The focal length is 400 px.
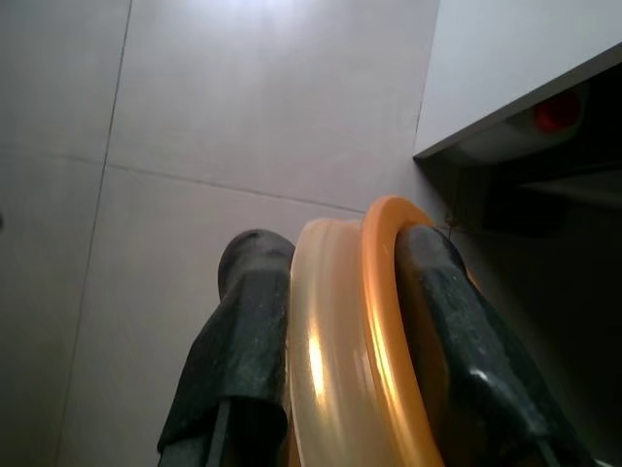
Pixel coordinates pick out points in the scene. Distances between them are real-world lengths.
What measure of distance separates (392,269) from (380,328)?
0.046ft

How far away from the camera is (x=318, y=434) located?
62 mm

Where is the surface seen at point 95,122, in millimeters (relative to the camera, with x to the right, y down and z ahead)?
(-360, -184, 642)

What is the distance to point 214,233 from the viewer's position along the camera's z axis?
64.8 cm

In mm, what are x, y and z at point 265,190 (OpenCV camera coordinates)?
(-81, -72, 651)

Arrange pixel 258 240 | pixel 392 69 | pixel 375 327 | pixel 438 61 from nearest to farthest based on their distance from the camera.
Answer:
pixel 375 327 → pixel 258 240 → pixel 438 61 → pixel 392 69

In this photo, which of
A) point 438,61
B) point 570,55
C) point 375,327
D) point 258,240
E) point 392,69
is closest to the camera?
point 375,327

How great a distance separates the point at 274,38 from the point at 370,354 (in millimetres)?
673

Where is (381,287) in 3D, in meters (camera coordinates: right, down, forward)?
(0.012, 0.010, 0.072)

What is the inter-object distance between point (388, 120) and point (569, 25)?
1.270ft

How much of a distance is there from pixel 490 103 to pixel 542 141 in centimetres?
11.7

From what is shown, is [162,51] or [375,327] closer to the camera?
[375,327]

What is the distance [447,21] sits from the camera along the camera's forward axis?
562 millimetres

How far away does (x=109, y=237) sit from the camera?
640 mm

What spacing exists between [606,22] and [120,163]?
0.64 metres

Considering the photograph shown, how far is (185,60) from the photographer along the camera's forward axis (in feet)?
2.10

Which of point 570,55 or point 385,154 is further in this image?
point 385,154

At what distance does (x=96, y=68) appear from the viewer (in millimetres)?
642

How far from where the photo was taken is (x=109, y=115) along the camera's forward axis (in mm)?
642

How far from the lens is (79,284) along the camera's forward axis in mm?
642

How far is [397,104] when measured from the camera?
65.1 cm

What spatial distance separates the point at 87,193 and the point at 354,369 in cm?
69.4

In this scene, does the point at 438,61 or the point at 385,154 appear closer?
the point at 438,61
